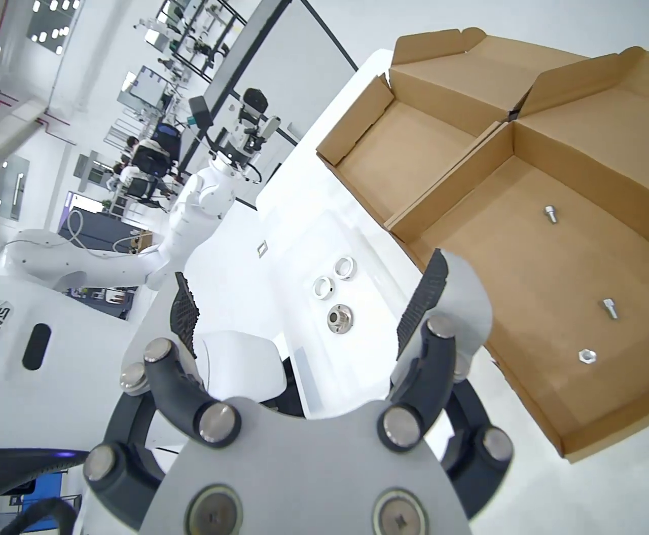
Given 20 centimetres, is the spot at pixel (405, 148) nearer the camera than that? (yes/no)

no

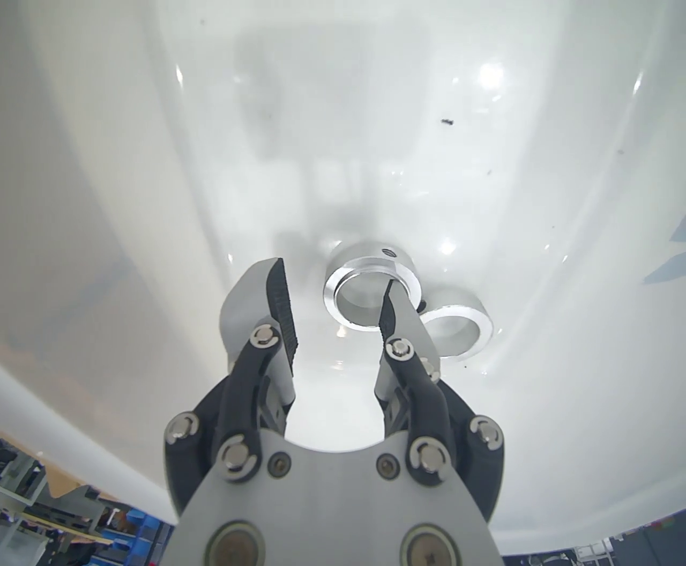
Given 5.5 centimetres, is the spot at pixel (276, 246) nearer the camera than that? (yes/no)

no

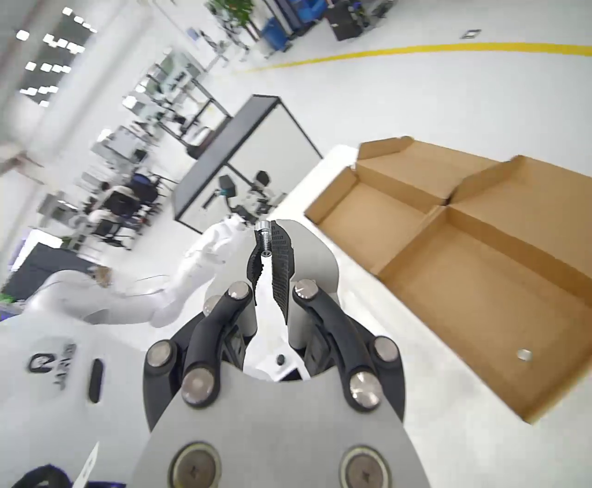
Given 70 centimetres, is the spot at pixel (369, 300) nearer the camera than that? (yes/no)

yes

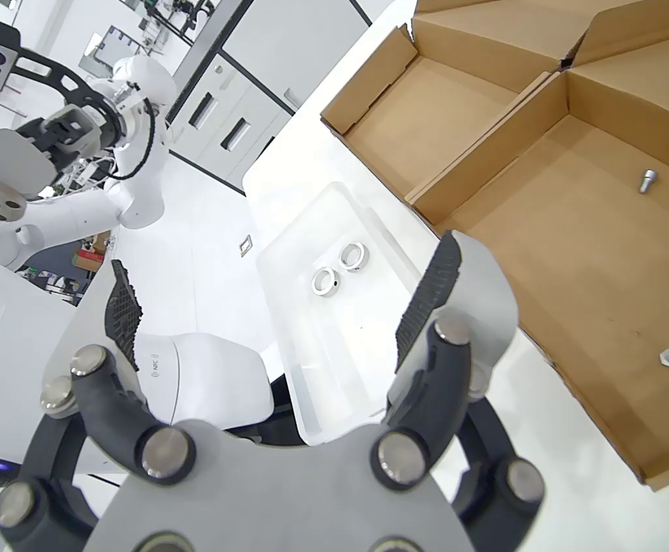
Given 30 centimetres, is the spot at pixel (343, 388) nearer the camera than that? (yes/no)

no

